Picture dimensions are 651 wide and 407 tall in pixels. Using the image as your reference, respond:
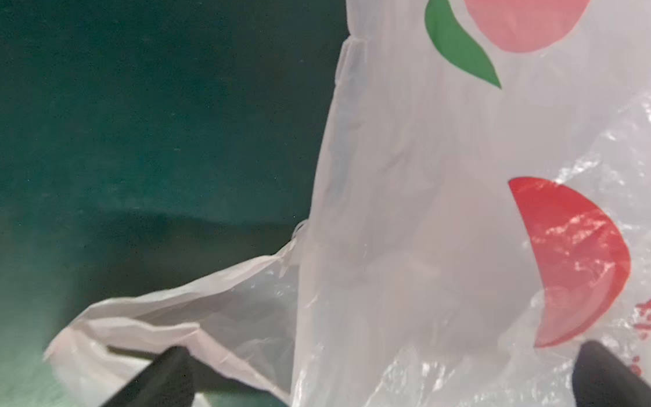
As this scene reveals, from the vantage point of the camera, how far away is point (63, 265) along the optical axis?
0.679 ft

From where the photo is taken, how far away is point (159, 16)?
0.21m

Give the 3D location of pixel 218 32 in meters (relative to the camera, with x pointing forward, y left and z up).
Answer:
(0.219, 0.059, 0.091)

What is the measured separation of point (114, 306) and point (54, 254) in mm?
36

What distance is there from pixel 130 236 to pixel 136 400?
0.14 m

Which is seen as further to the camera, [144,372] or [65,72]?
[65,72]

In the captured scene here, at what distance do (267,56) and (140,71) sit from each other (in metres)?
0.07

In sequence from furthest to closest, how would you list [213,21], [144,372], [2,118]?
[213,21], [2,118], [144,372]

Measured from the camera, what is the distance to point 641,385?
72 millimetres

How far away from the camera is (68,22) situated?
0.635 ft

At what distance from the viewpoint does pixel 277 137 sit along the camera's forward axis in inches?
9.40

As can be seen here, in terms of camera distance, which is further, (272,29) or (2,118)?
(272,29)

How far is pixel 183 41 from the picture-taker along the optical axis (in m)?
0.21

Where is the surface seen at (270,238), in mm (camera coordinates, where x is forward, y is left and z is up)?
(244, 30, -18)

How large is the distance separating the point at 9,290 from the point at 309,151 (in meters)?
0.15

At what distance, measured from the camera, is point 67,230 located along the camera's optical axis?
20.5cm

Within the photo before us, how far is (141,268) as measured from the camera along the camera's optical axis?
0.22 m

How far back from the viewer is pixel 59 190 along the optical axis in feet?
0.66

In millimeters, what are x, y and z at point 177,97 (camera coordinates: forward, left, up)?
(215, 77, 55)

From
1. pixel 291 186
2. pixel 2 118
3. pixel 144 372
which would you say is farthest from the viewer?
pixel 291 186

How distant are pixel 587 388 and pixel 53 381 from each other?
0.22 meters

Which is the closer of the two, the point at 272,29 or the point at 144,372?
the point at 144,372
